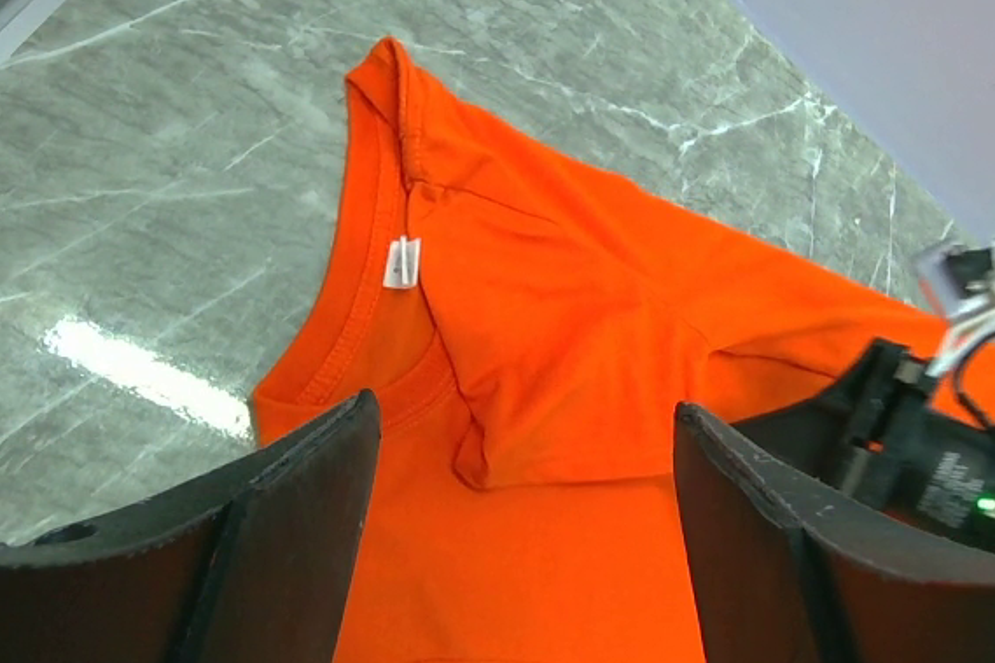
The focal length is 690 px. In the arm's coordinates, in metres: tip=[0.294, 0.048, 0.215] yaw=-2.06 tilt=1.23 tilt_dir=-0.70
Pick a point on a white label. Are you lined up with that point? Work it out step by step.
White label: at (404, 254)
Where the gripper would land if it went straight down: (316, 476)
Gap right in the image ≈ 0.027 m
Gap up in the image ≈ 0.111 m
Image right, in the arm's axes = (cos(yaw), sin(yaw)) = (cos(-2.06), sin(-2.06)) = (-0.470, -0.883)
Image up, in the arm's axes = (-sin(yaw), cos(yaw)) = (0.883, -0.470)
Move = gap right × image right + gap up × image up = 0.027 × (-0.470, -0.883) + 0.111 × (0.883, -0.470) = (0.085, -0.076) m
Target = tip + move = (0.294, 0.048) + (0.085, -0.076) = (0.379, -0.028) m
Distance to move = √(0.085² + (-0.076)²) = 0.114 m
Lined up (within 0.02 m)? 0.114 ≥ 0.02, so no
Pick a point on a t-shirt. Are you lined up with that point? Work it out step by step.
T-shirt: at (521, 616)
Where the gripper would land if it went straight down: (316, 476)
Gap right in the image ≈ 0.110 m
Gap up in the image ≈ -0.064 m
Image right, in the arm's axes = (cos(yaw), sin(yaw)) = (cos(-2.06), sin(-2.06)) = (-0.470, -0.883)
Image up, in the arm's axes = (-sin(yaw), cos(yaw)) = (0.883, -0.470)
Move = gap right × image right + gap up × image up = 0.110 × (-0.470, -0.883) + (-0.064) × (0.883, -0.470) = (-0.108, -0.067) m
Target = tip + move = (0.294, 0.048) + (-0.108, -0.067) = (0.186, -0.019) m
Distance to move = √((-0.108)² + (-0.067)²) = 0.127 m
Lined up (within 0.02 m)? 0.127 ≥ 0.02, so no
